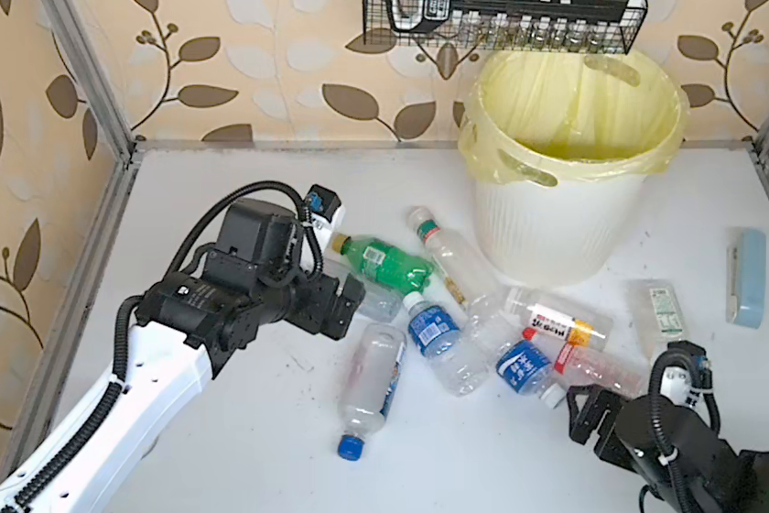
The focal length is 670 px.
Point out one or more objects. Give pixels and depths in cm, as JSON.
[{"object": "black rack of white vials", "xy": [569, 7], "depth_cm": 83.1}, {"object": "clear bottle green red neck", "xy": [455, 263], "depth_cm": 102.6}, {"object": "white ribbed waste bin", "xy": [556, 235], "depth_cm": 92.9}, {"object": "yellow bin liner bag", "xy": [547, 118], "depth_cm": 106.0}]
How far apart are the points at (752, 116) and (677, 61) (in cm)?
21.0
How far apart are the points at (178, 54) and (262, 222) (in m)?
0.641
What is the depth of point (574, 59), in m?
0.988
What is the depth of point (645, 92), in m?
0.934
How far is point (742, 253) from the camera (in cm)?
101.3
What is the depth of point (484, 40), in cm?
88.6
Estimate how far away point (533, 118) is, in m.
1.060
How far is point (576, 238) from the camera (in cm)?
93.2
